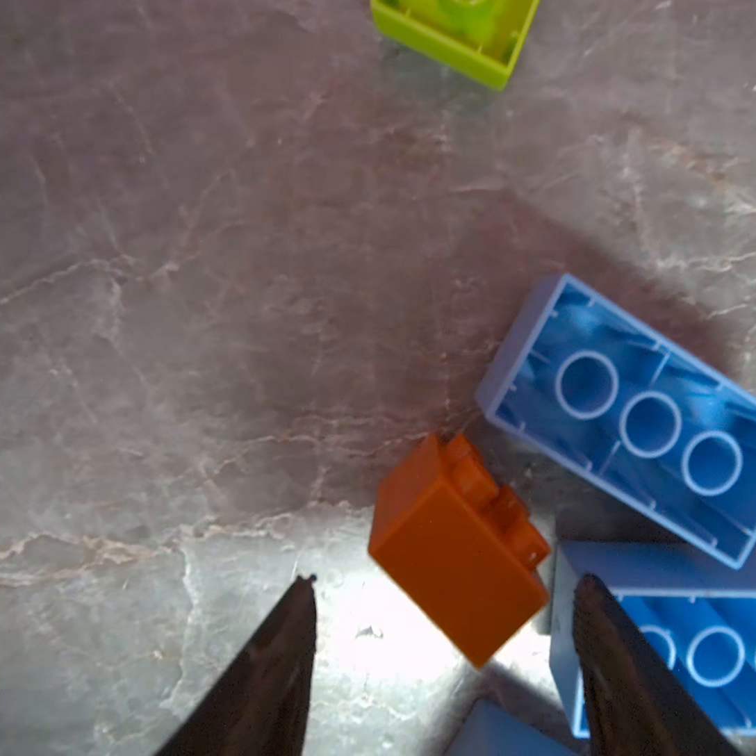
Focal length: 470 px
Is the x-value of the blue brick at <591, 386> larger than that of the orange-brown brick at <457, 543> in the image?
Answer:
yes
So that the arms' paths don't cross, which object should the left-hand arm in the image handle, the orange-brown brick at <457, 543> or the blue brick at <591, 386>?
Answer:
the orange-brown brick
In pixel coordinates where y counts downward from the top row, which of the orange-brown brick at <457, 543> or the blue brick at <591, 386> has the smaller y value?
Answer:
the blue brick
